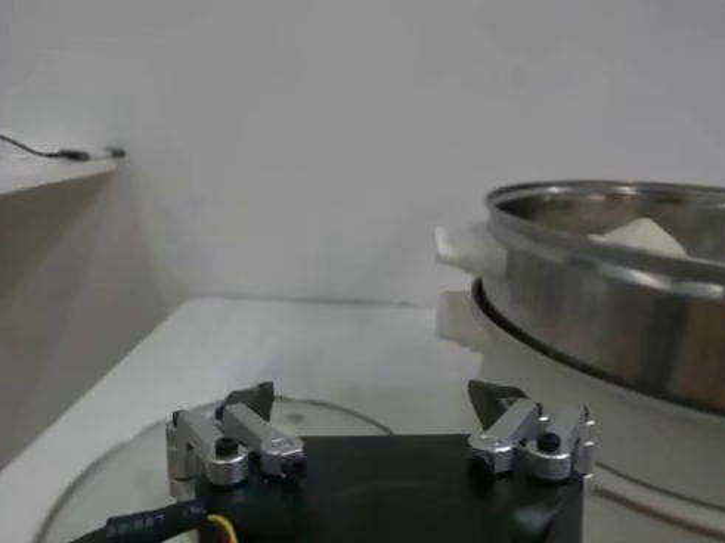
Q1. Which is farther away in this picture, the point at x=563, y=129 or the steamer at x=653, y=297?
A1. point at x=563, y=129

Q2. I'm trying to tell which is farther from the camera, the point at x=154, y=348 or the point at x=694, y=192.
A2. point at x=154, y=348

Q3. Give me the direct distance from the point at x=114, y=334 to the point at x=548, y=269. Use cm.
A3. 72.6

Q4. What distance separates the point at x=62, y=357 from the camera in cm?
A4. 79.9

